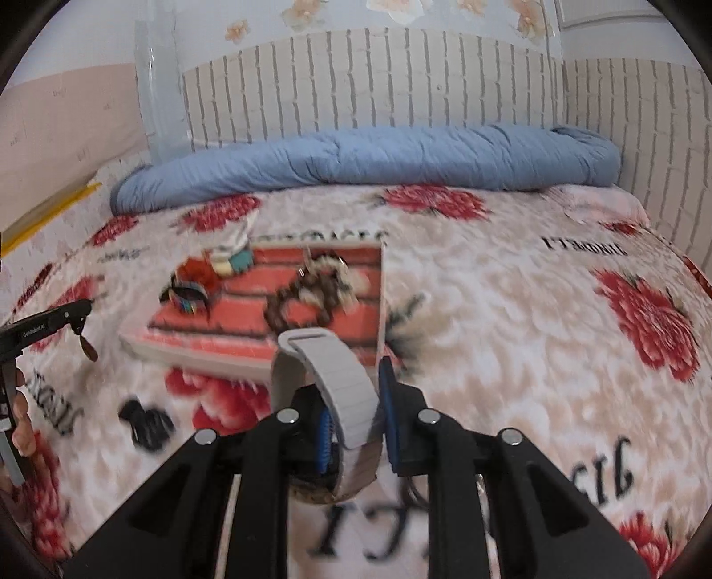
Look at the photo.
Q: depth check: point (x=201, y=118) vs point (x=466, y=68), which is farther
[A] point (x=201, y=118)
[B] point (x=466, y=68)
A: [A] point (x=201, y=118)
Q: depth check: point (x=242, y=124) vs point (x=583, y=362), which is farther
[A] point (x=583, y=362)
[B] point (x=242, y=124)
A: [B] point (x=242, y=124)
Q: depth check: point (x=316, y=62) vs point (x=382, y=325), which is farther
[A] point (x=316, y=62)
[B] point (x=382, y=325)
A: [A] point (x=316, y=62)
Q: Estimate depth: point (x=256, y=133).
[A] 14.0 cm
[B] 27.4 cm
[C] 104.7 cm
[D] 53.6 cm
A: [C] 104.7 cm
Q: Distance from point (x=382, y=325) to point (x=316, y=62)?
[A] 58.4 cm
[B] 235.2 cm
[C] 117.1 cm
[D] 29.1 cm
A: [C] 117.1 cm
